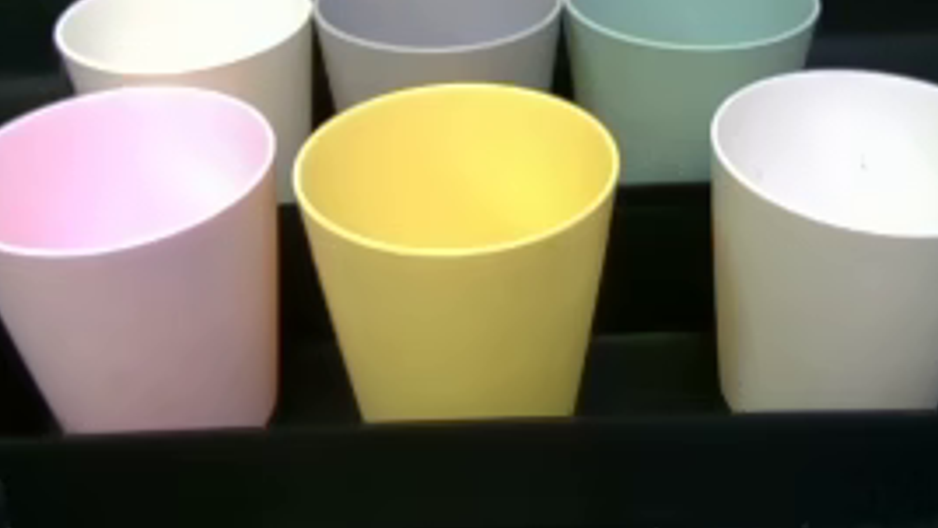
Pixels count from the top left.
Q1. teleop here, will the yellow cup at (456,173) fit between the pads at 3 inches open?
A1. Yes.

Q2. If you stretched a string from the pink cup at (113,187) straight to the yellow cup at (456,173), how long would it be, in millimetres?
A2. 91 millimetres.

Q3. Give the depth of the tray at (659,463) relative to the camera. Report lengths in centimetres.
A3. 26.9 centimetres.

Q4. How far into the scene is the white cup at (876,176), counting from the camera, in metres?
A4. 0.298 metres.

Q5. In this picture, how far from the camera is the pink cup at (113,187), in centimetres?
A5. 30.0 centimetres.

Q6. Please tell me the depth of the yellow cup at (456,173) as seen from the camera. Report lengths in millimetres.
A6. 298 millimetres.

